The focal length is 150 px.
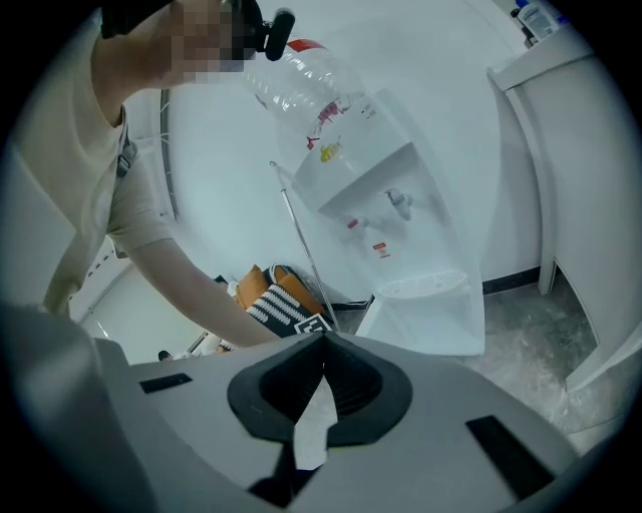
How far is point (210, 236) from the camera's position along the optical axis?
1893 millimetres

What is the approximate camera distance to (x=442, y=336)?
0.496m

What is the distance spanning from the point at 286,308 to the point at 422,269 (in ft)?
2.696

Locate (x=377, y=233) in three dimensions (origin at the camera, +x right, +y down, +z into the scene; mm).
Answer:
(130, -59, 351)

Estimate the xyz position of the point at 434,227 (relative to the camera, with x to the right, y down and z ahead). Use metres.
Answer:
(0.224, -0.061, 0.263)

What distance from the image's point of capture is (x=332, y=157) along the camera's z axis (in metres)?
0.256

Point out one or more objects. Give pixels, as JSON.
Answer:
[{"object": "clear plastic bottle", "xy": [312, 85]}, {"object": "water dispenser", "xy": [391, 201]}]

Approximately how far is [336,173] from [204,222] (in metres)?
2.220

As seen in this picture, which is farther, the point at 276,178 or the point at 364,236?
the point at 276,178

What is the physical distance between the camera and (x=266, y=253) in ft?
4.168

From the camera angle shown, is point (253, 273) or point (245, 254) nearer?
point (253, 273)

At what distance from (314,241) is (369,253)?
0.522m

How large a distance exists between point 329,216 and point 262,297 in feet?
2.541

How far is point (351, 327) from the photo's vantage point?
3.330 feet

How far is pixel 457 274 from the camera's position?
0.897ft

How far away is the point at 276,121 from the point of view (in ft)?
1.723

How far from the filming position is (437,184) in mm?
196

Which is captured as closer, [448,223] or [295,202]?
[448,223]
